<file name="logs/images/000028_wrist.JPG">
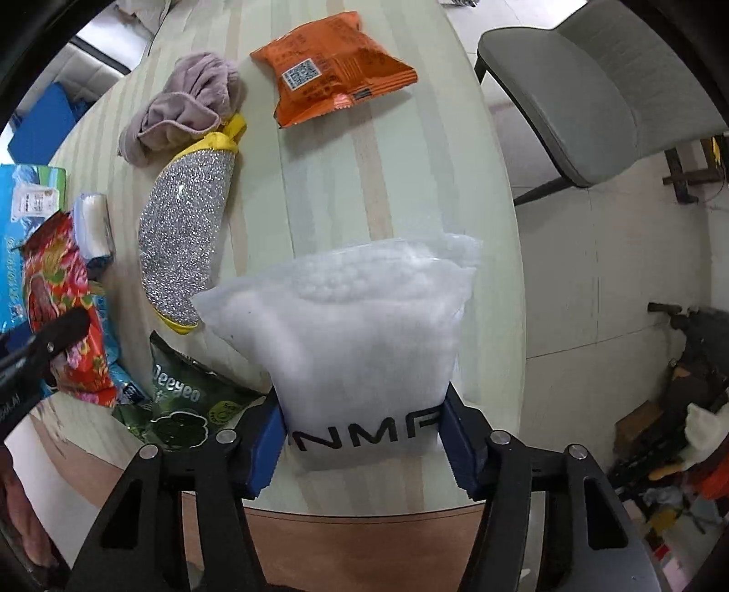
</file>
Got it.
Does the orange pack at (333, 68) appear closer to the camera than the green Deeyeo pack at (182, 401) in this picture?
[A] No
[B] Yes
[B]
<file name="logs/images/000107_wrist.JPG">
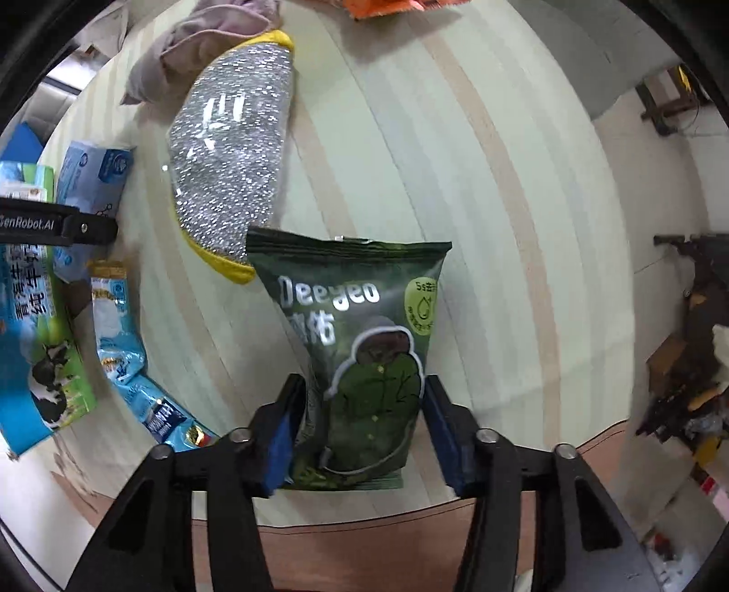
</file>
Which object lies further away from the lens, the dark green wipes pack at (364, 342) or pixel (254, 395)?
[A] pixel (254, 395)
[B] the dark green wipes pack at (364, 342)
[A]
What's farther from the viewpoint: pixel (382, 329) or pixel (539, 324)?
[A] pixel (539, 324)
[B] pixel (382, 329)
[A]
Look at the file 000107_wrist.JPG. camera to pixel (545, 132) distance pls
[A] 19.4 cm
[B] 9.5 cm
[B]
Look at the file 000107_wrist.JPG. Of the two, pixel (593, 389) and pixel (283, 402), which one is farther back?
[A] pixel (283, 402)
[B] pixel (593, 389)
[B]
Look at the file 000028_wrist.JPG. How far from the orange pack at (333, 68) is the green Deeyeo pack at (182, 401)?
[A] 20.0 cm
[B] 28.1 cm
[A]
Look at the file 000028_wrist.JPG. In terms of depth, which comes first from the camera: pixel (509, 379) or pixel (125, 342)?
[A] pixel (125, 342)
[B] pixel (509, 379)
[B]
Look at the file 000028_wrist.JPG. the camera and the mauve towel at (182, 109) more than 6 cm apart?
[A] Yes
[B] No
[A]
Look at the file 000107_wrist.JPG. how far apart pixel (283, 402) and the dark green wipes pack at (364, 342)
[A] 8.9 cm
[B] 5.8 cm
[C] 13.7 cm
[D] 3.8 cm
[D]
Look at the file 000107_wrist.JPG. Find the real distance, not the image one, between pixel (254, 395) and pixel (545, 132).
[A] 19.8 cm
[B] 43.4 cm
[A]
